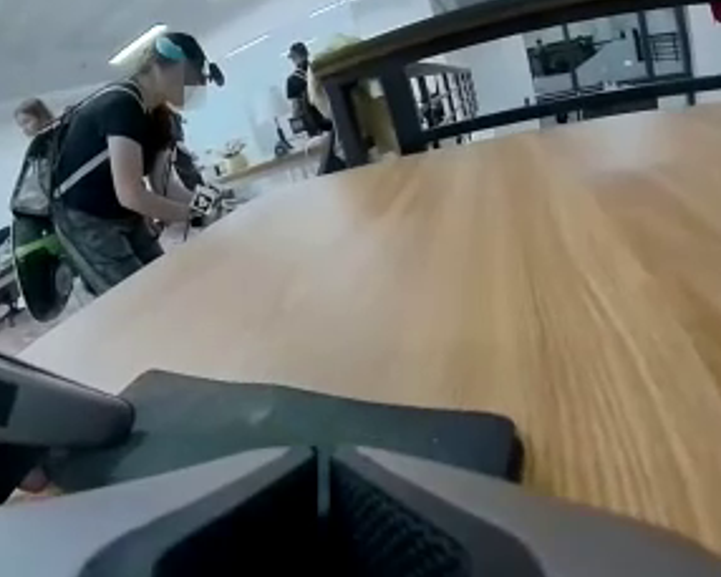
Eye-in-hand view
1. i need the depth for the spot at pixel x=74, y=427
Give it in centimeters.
~13.8 centimeters.
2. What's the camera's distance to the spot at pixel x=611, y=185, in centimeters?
~32.1 centimeters.
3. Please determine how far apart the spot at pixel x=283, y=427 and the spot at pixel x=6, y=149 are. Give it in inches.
~235.0 inches.
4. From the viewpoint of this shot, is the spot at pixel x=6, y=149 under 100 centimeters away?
Nope.
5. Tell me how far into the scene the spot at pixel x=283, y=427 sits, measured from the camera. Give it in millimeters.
~160 millimeters.
